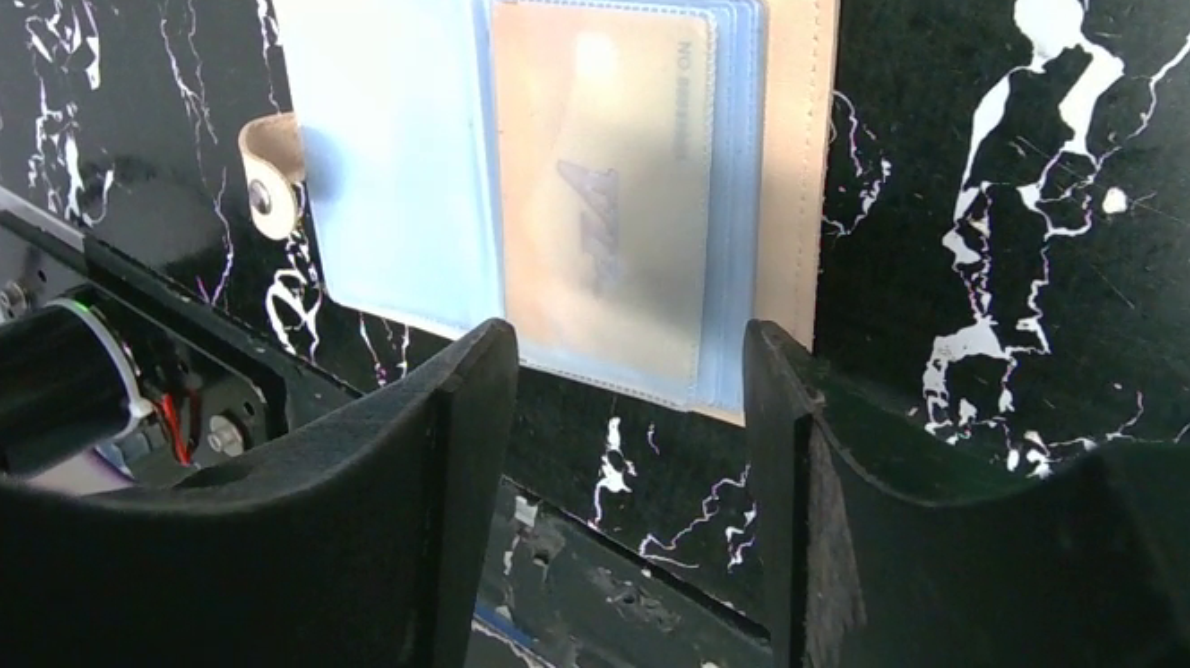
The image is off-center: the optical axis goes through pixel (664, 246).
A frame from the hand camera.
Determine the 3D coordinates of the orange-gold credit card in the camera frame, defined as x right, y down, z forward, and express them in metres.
(-0.013, -0.039, 0.170)
